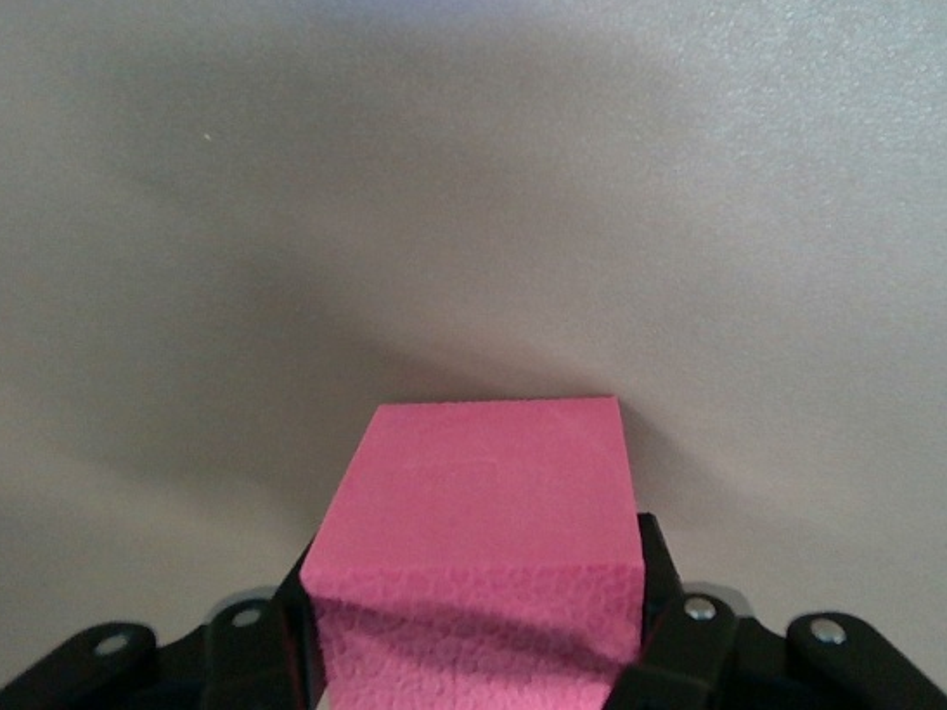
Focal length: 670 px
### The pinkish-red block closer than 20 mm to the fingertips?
No

